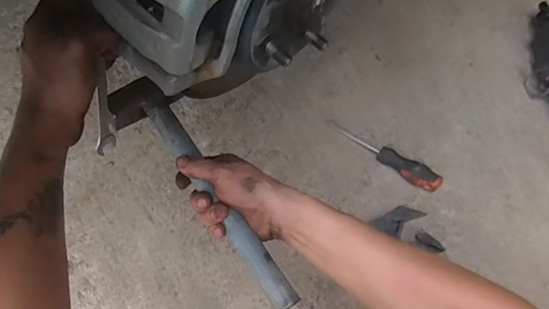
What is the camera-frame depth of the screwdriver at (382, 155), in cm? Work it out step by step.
Edges: (332, 125), (443, 181)
Actual size across the line of sight ≈ 20.0 cm
Size in pixels = √((443 − 332)² + (181 − 125)²) = 124 px
Focal length ≈ 450 px
Distance from the camera = focal length × actual size / size in pixels = 450 × 20.0 / 124 = 72.6 cm
